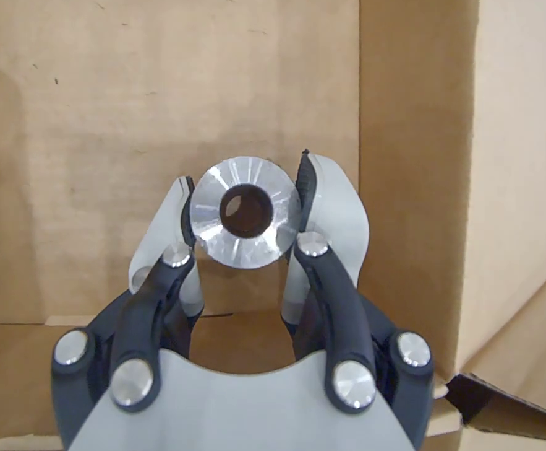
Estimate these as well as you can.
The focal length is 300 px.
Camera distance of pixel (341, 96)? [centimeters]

15.2 centimeters.

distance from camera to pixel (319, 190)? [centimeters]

10.2 centimeters.

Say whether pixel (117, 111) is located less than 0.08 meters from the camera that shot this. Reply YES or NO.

NO.

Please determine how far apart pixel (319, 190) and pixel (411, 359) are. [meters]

0.054 meters.

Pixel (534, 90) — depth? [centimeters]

12.6 centimeters.

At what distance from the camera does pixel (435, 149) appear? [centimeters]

11.4 centimeters.

